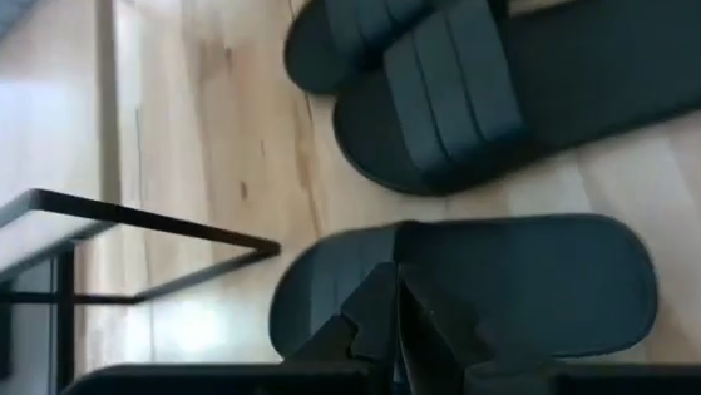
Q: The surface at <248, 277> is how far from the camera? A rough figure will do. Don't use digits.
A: thirty-eight centimetres
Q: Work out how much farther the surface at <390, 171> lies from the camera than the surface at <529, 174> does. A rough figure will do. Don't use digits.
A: five centimetres
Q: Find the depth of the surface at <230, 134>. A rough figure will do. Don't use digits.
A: forty-three centimetres
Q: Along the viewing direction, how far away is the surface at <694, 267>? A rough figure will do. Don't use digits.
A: nineteen centimetres
